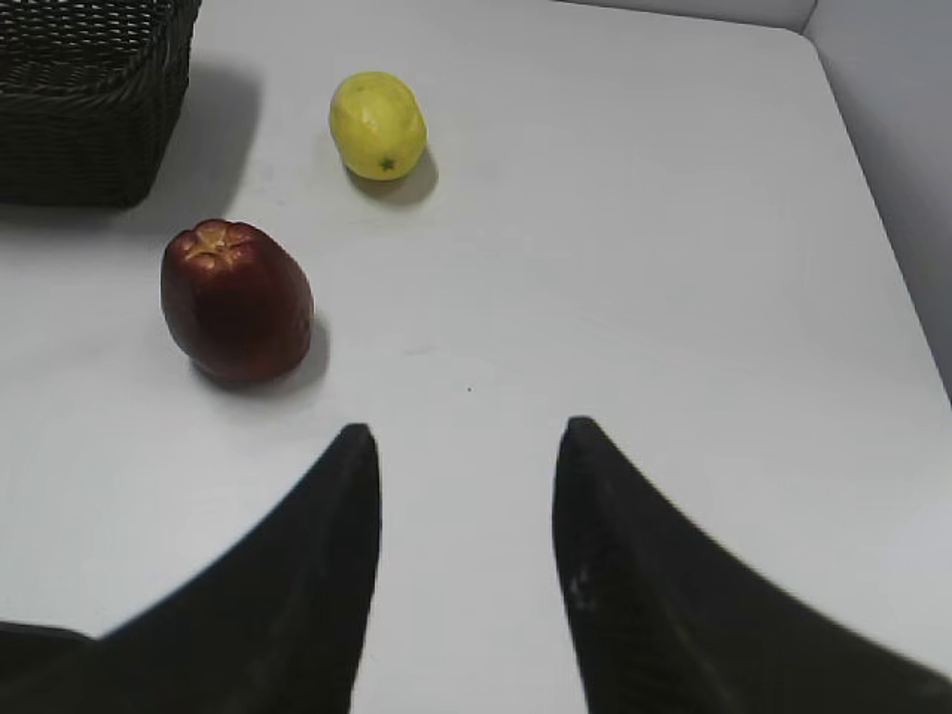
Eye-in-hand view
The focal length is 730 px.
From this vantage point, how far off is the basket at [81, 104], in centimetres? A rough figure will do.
Roughly 41 centimetres.

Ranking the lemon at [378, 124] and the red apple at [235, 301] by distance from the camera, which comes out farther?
That's the lemon.

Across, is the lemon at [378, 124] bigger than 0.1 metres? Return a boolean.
false

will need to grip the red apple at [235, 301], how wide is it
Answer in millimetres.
About 74 millimetres, judging by the image.

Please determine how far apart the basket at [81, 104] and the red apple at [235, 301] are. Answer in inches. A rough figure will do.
Around 6 inches.

